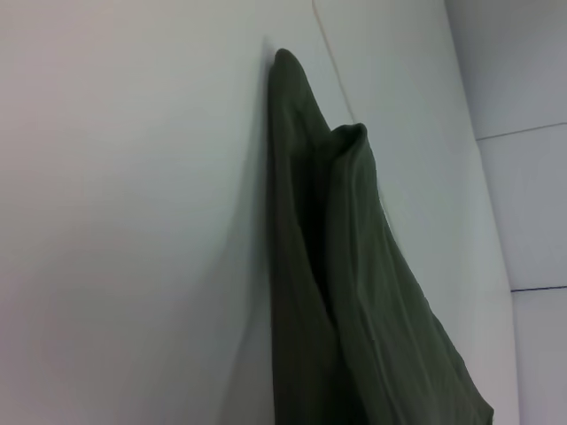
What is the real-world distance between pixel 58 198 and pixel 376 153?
27.6 centimetres

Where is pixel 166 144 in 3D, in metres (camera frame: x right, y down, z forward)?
(-0.034, -0.022, 0.163)

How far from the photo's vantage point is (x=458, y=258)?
0.618 m

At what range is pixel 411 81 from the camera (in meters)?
0.513

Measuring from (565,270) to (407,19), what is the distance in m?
0.791

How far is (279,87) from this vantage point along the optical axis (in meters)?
0.231

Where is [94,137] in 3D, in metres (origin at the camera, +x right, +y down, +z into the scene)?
(-0.046, -0.020, 0.137)

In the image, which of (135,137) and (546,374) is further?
(546,374)

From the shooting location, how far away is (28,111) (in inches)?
4.74

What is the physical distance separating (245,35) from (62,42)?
0.102 meters

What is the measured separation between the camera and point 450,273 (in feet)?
1.830

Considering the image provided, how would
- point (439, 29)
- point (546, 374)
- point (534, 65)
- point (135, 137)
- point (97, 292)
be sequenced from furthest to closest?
point (546, 374)
point (534, 65)
point (439, 29)
point (135, 137)
point (97, 292)

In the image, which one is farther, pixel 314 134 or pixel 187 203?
pixel 314 134

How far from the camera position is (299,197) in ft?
0.753

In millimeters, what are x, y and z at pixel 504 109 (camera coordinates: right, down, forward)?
(382, -180, 915)

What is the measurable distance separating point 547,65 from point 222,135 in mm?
820

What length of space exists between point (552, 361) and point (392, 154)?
0.824m

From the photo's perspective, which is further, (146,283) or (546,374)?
(546,374)

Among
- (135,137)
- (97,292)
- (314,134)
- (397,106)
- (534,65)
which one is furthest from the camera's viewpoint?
(534,65)

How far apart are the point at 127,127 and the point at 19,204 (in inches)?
1.66

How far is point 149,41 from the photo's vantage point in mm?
163

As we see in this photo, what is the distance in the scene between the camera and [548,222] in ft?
3.421

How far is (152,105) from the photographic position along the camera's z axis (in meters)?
0.160
